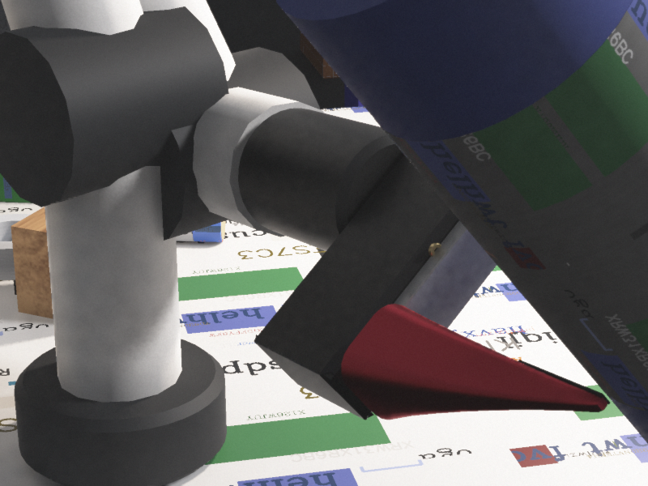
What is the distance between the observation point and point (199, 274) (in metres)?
0.87

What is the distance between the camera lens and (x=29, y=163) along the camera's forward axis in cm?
61.1

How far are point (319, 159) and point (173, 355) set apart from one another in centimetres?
15.2

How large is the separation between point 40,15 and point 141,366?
15.3 cm

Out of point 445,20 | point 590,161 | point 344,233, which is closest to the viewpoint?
point 445,20

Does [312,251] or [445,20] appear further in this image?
[312,251]

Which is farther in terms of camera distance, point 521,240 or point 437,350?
point 437,350

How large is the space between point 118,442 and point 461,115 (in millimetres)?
338

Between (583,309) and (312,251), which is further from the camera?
(312,251)

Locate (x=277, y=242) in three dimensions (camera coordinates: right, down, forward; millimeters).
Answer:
(-28, 0, 910)

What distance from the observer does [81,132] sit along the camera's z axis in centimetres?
58.4

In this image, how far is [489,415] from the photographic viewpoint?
712 mm

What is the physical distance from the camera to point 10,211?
0.96 metres

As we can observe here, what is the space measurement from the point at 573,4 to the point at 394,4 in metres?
0.04

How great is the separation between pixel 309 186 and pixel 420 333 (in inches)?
3.83

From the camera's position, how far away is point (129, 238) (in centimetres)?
62.6

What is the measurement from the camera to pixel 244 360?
0.77 meters

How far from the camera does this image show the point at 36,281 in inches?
31.80

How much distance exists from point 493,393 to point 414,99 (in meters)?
0.13

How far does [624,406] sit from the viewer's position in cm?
42.0

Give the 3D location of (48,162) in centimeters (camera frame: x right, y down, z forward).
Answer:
(-10.8, -3.2, 60.0)

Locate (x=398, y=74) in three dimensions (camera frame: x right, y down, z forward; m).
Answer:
(0.016, -0.037, 0.336)

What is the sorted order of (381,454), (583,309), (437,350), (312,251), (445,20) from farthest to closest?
(312,251) > (381,454) > (437,350) > (583,309) > (445,20)
